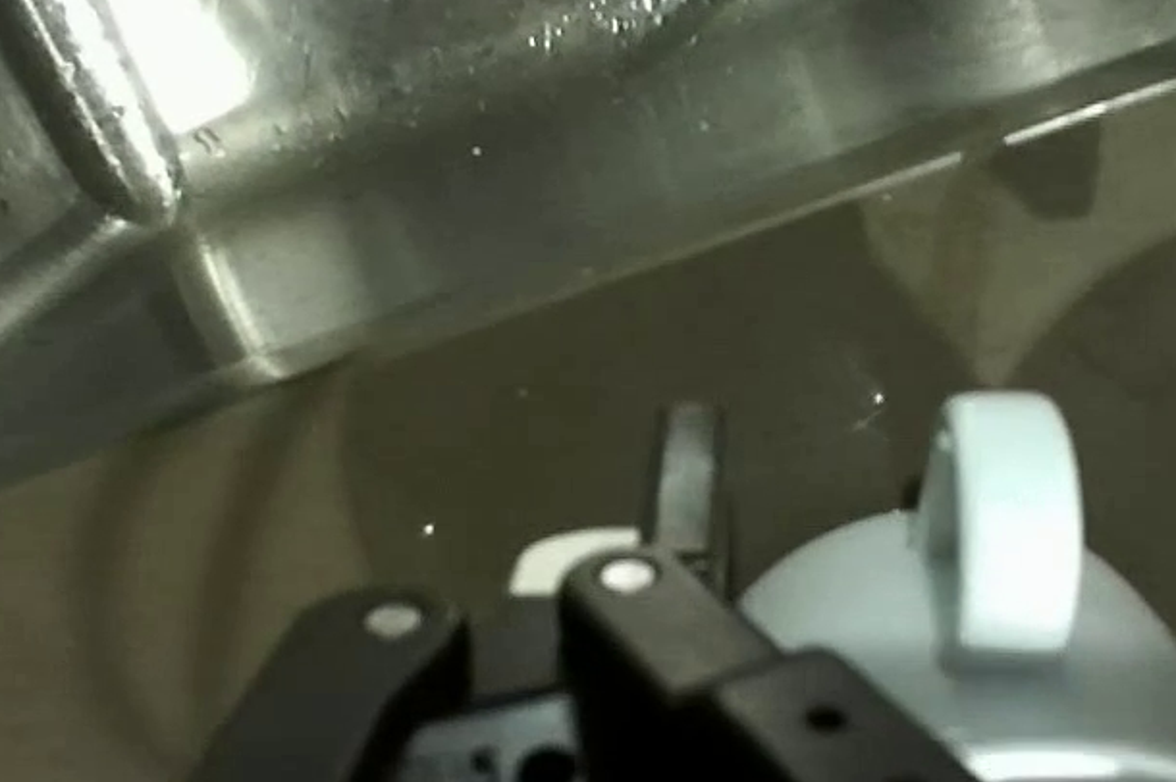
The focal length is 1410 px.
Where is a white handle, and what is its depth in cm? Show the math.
Pixel: (1001, 486)
Edges: (997, 393), (997, 657)
Size in pixels = 657 − 393 = 264 px
Actual size ≈ 3.0 cm
Depth = focal length × actual size / size in pixels = 1410 × 3.0 / 264 = 16.0 cm
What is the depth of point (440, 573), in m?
0.22
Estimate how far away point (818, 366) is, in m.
0.21
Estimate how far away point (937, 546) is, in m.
0.17
